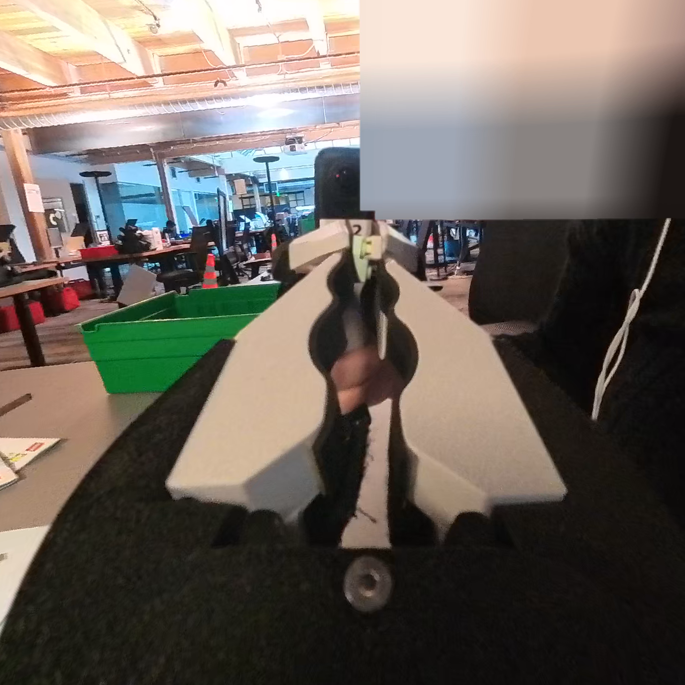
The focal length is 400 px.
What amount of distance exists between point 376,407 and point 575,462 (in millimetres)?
368

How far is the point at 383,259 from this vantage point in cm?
12.6

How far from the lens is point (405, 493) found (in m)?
0.081

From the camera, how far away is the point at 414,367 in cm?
9.1

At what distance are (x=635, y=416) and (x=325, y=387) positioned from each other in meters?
0.239

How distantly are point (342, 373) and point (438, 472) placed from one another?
0.170 m

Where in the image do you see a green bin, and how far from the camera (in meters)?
(153, 334), 0.519 meters

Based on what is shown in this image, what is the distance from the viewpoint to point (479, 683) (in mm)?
45

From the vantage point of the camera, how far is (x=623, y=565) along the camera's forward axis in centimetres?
5.7

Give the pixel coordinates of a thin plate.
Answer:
(381, 324)

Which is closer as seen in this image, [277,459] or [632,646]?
[632,646]

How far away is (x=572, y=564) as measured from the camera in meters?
0.057

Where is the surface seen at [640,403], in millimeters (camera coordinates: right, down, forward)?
(177, 35, 234)

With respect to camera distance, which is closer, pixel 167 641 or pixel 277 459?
pixel 167 641

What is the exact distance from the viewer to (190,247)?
4.730 m

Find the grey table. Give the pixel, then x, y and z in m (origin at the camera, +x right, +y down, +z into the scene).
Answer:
(54, 399), at (-0.388, 0.072, 0.582)

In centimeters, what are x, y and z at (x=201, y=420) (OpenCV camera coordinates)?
(-2.6, 1.4, 7.8)

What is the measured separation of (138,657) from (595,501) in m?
0.064

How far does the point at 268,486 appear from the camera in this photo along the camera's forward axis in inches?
2.71
